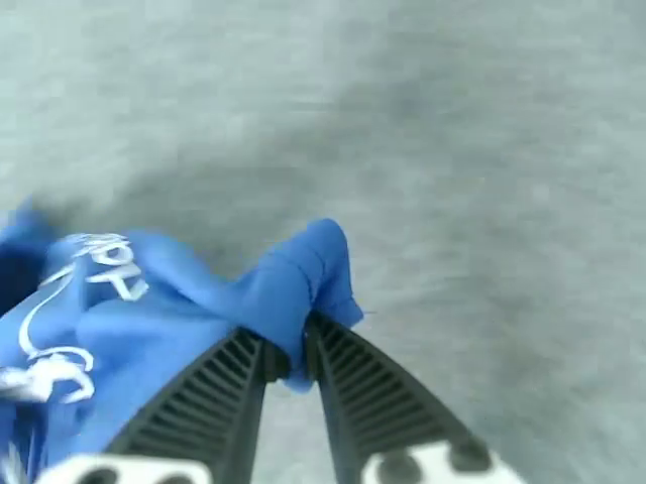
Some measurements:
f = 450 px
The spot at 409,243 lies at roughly 26.9 centimeters from the camera.
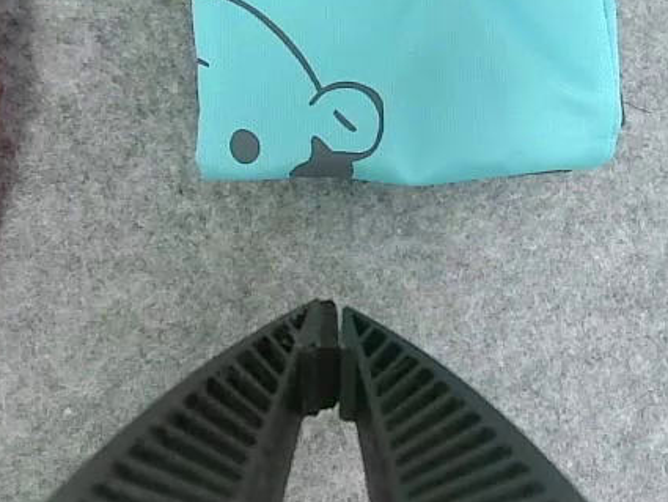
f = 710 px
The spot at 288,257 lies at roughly 27.4 centimeters from the camera.
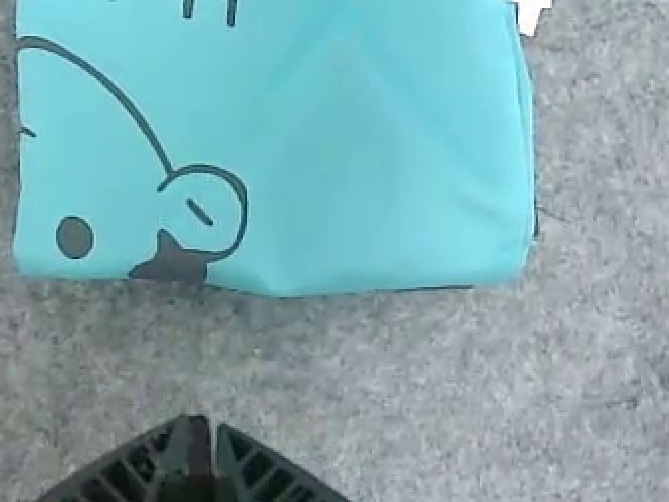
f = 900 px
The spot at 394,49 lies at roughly 26.4 centimeters from the camera.
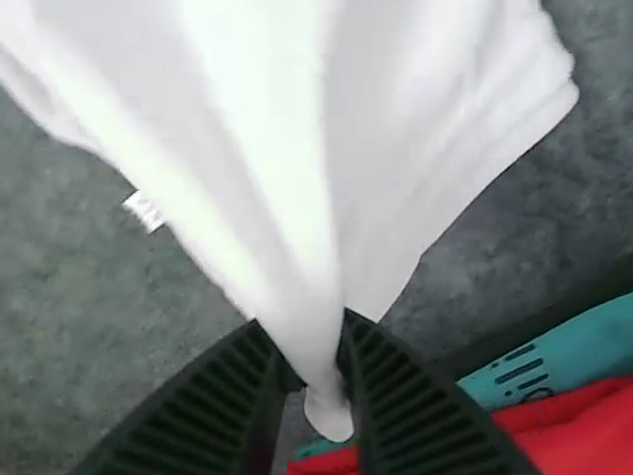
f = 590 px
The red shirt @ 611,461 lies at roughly 18.4 centimeters from the camera.
